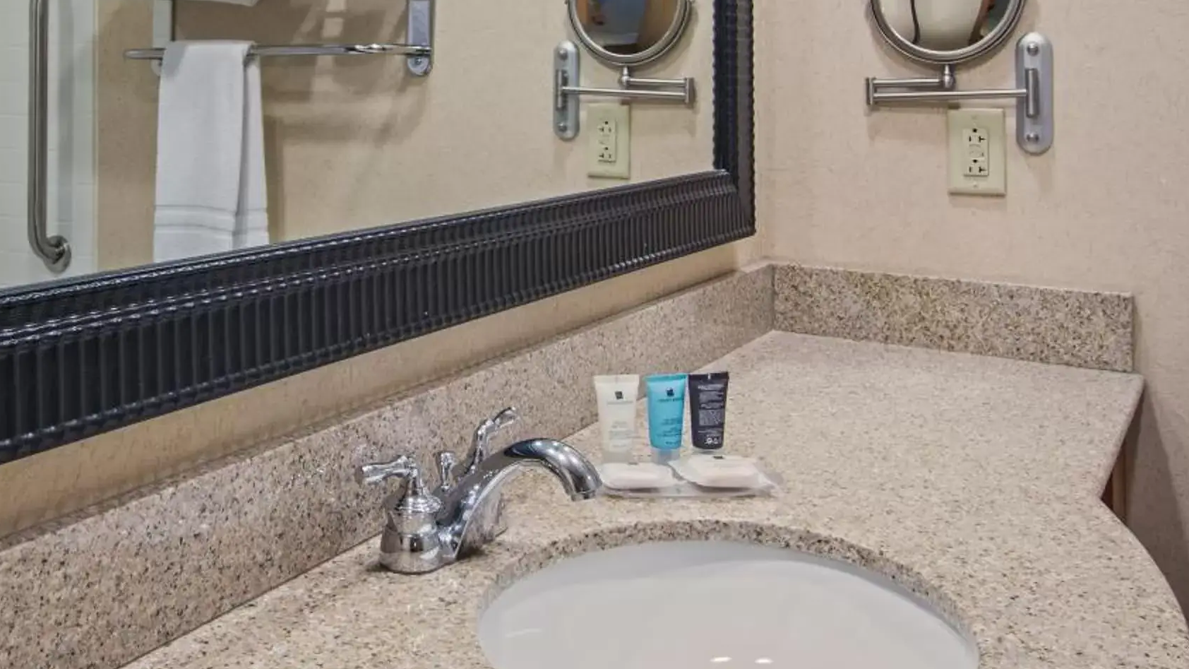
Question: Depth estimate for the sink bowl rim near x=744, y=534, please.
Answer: 132.5 centimeters

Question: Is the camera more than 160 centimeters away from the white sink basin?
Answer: nope

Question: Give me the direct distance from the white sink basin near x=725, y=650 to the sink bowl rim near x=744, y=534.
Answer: 10.1 centimeters

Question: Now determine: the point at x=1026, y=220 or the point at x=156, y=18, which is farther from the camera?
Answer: the point at x=1026, y=220

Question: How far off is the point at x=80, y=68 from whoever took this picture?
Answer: 104.1 centimeters

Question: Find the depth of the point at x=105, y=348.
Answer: 104.2 centimeters

